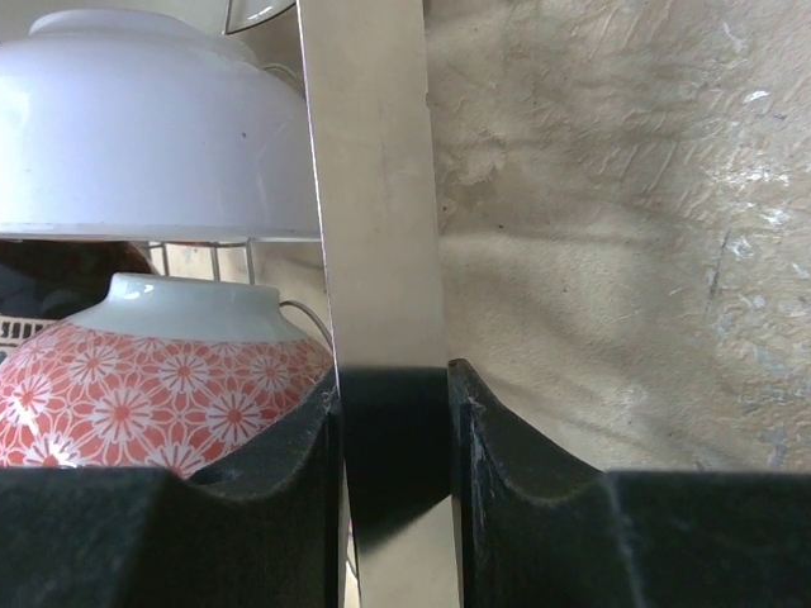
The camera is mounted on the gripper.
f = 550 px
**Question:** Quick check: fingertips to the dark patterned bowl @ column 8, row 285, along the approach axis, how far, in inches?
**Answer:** 2.7 inches

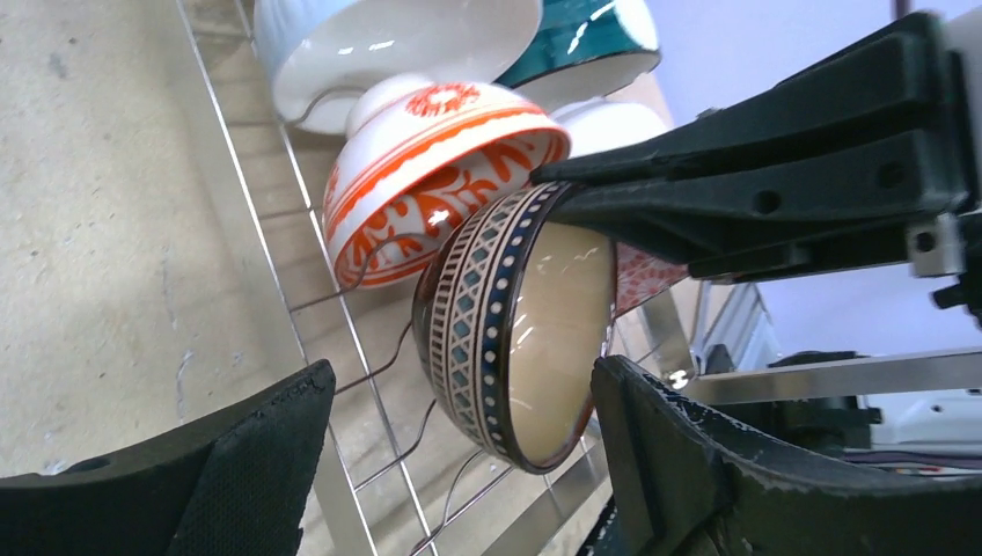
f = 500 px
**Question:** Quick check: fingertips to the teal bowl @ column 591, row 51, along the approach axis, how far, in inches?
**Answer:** 6.1 inches

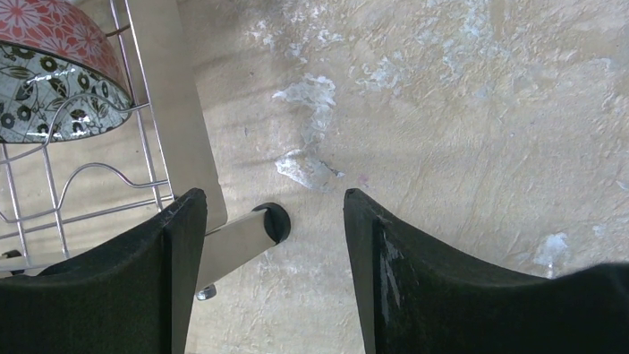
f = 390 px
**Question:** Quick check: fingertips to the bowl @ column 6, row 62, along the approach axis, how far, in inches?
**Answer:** 3.4 inches

